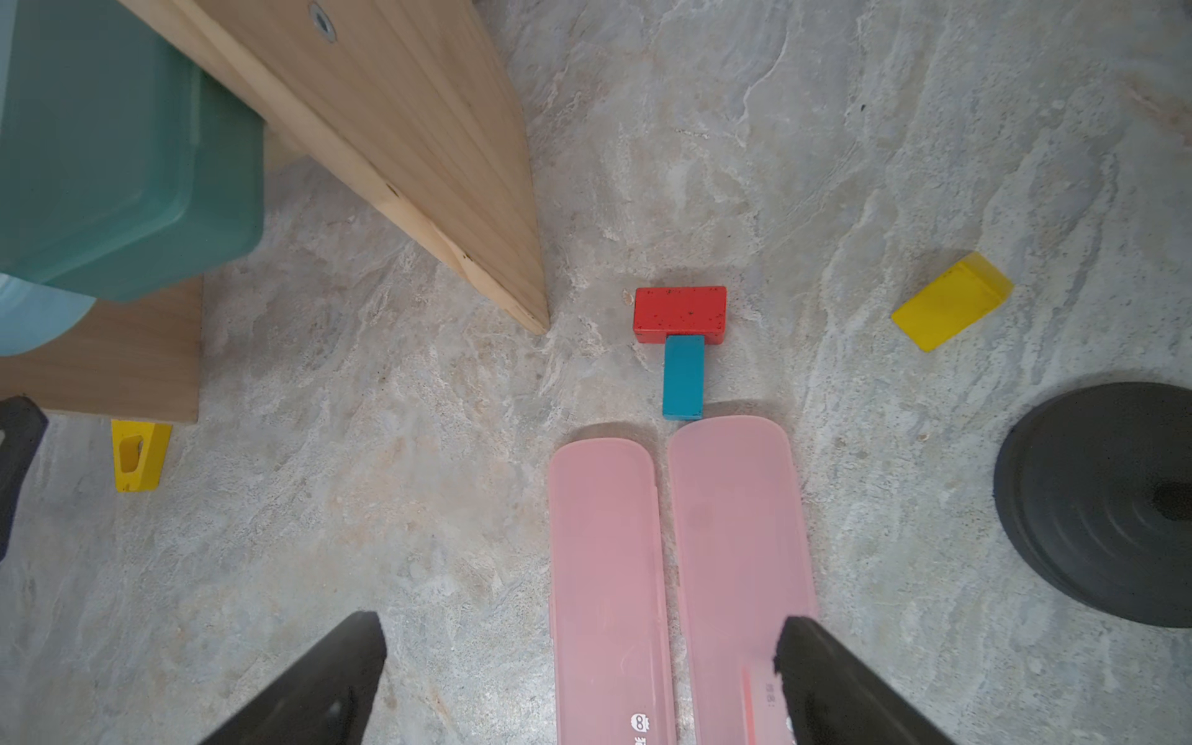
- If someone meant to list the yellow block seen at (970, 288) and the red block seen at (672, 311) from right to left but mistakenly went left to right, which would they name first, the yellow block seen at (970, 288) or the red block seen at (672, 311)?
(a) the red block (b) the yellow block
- (a)
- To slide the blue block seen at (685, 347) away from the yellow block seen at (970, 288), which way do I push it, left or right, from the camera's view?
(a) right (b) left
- (b)
